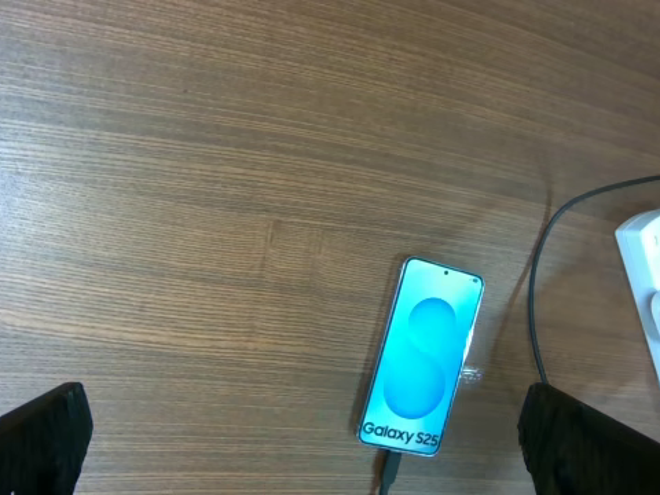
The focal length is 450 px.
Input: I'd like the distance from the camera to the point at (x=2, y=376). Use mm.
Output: Somewhere near 272 millimeters.
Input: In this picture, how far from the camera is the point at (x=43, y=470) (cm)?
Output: That's 7.8 centimeters.
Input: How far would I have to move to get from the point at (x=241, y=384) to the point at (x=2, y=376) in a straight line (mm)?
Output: Straight line: 153 millimeters.
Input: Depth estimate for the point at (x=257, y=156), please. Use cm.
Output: I'd say 31.3 centimeters.
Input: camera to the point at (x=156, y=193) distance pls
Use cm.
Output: Its depth is about 29.5 centimeters.
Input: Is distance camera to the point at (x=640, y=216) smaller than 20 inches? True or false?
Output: true
